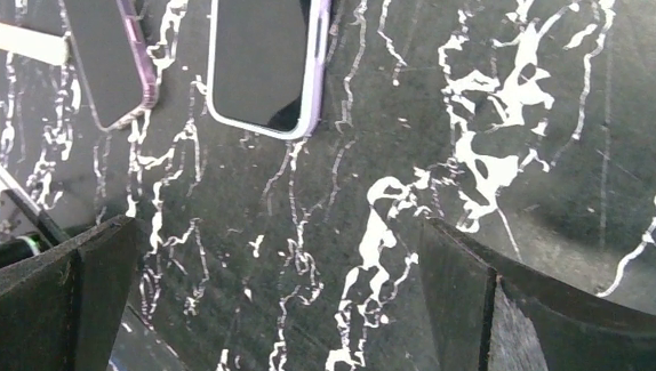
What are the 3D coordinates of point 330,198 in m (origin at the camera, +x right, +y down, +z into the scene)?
(0.001, 0.007, 0.267)

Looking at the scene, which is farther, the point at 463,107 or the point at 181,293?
the point at 181,293

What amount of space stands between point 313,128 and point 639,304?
0.16 meters

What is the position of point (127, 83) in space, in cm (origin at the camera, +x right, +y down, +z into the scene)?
(-14.2, -7.2, 34.0)

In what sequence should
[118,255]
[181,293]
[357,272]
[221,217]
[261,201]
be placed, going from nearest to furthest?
[118,255] → [357,272] → [261,201] → [221,217] → [181,293]

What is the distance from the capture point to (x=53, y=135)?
437 millimetres

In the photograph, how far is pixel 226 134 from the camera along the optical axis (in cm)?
30.5

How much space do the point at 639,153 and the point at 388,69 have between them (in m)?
0.11

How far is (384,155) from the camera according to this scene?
0.24m

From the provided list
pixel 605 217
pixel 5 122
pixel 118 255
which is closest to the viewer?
pixel 118 255

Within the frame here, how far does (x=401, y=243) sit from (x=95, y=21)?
0.28m

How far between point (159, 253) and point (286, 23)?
8.16 inches

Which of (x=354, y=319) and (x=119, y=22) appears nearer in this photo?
(x=354, y=319)

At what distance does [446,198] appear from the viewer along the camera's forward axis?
229 mm

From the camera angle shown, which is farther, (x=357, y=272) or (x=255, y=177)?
(x=255, y=177)

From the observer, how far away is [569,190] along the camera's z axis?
199 mm

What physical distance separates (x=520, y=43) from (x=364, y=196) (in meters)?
0.10

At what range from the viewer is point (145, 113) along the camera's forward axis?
35.0cm

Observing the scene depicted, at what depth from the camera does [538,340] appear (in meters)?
0.08

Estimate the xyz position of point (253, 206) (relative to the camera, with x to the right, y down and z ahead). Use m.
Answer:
(-0.046, 0.012, 0.301)

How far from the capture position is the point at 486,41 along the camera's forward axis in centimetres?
20.7

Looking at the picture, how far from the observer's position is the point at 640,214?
18.6 centimetres

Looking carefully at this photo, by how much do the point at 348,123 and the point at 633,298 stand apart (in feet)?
0.47
